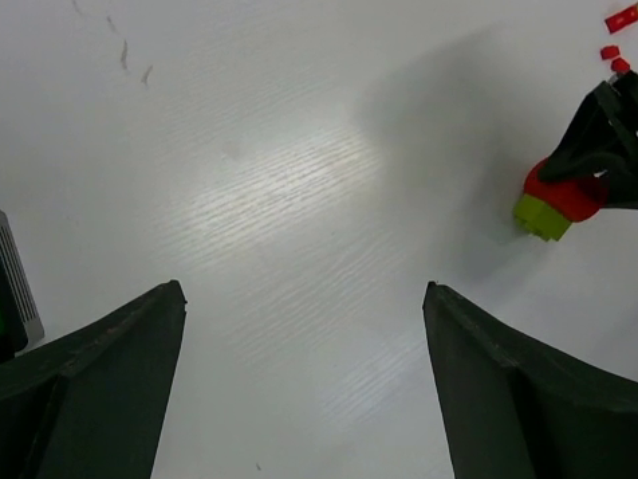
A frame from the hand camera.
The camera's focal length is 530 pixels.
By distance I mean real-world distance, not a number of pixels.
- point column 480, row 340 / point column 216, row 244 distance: 26cm
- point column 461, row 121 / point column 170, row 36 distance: 23cm
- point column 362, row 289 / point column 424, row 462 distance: 14cm
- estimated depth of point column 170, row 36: 34cm
